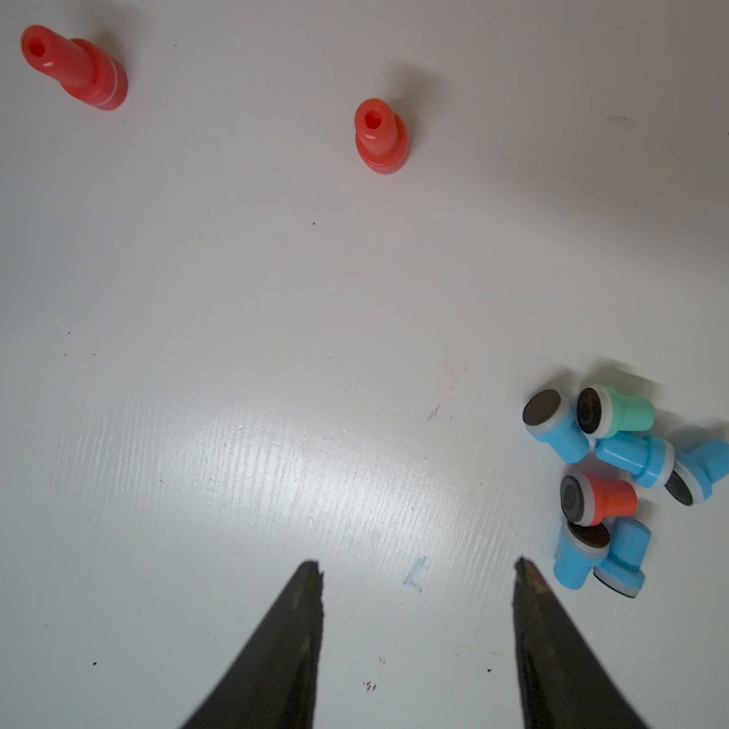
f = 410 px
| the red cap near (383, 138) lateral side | left |
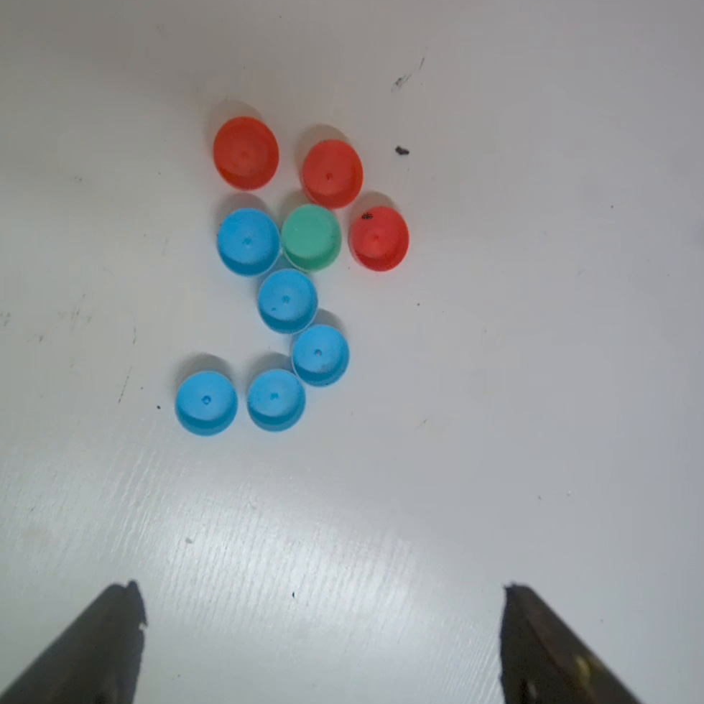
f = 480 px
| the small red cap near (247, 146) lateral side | left |
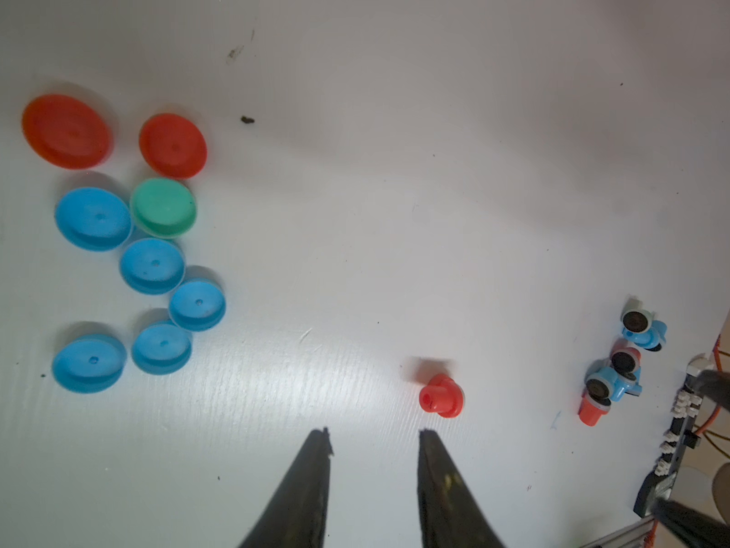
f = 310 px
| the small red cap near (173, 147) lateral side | left |
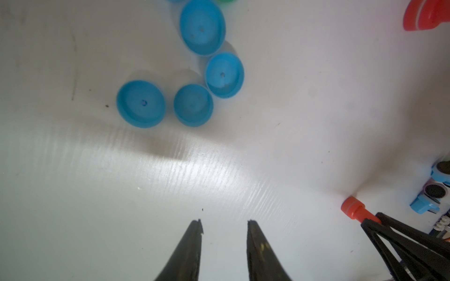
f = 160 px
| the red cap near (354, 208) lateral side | right |
